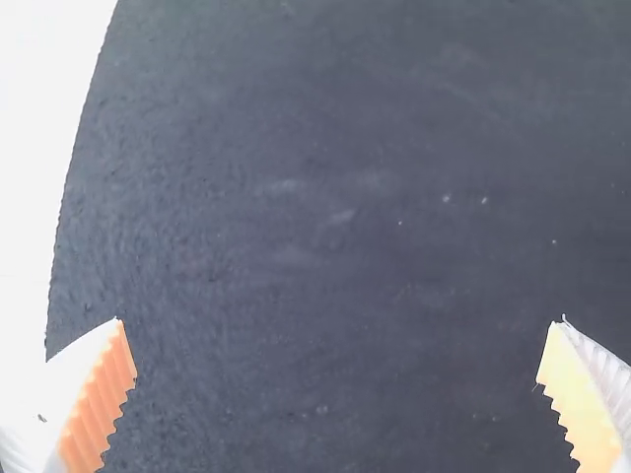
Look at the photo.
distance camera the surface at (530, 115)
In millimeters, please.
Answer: 384 mm
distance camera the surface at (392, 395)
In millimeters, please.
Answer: 312 mm
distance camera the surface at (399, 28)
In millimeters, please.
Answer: 426 mm
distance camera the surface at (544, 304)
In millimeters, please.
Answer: 327 mm
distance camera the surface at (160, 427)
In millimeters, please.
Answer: 309 mm
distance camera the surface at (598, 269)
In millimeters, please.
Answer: 333 mm
